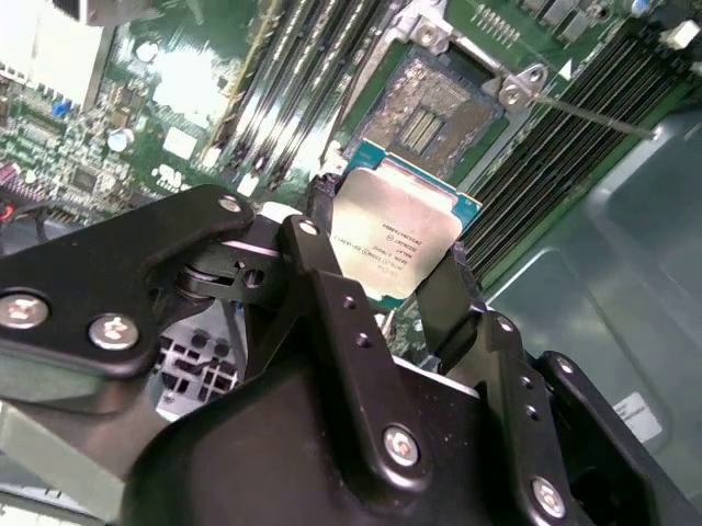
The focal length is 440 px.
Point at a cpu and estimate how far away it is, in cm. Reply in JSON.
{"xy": [400, 232], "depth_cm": 14.7}
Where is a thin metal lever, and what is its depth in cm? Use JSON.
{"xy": [597, 116], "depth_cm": 19.5}
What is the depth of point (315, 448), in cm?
6.3
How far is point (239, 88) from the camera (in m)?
0.194
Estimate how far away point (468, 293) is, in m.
0.132
